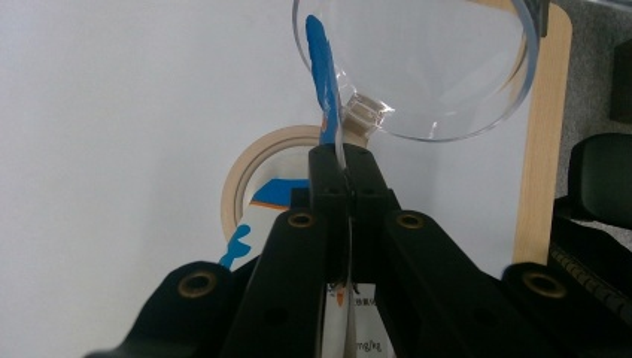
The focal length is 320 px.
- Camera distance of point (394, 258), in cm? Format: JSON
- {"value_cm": 7.0}
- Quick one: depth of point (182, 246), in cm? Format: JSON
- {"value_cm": 23.3}
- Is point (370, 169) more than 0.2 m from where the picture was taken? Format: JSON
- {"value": false}
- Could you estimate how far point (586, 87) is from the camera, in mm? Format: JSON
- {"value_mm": 1034}
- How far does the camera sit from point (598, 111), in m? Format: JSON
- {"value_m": 1.025}
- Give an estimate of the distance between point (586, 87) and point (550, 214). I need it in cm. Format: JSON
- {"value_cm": 107.1}
